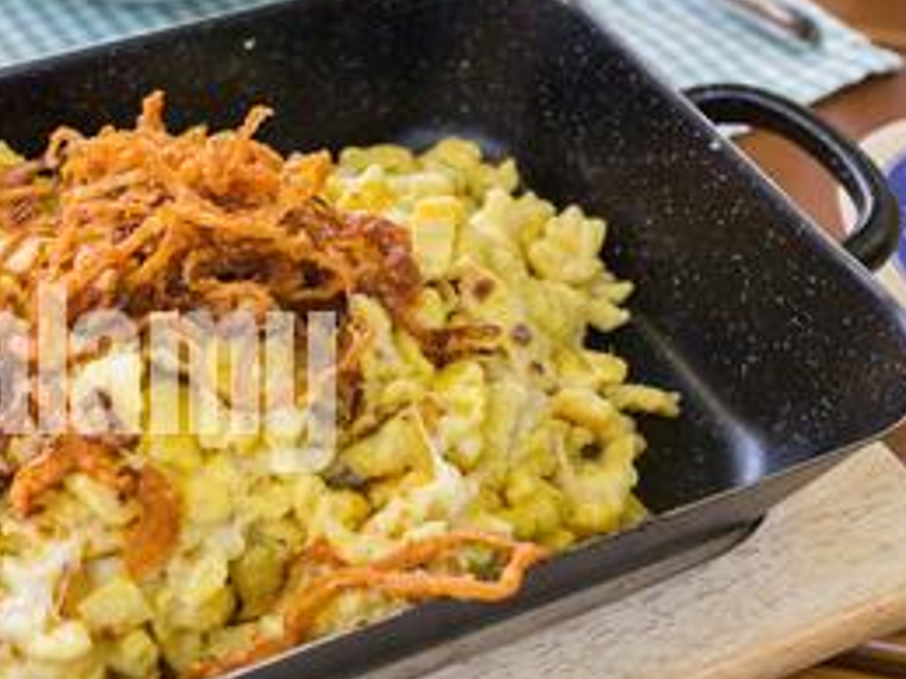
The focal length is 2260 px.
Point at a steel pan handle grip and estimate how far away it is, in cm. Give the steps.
Location: (823, 152)
Edge pixels: (701, 85), (900, 229)
Span in the image = sqrt((900 - 701)^2 + (229 - 85)^2) = 246 px
True span: about 6.7 cm
Depth = focal length * true span / span in the image = 2260 * 6.7 / 246 = 61.6 cm
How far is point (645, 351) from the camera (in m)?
0.649
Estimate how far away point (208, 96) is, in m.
0.672
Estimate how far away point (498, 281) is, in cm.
61.5
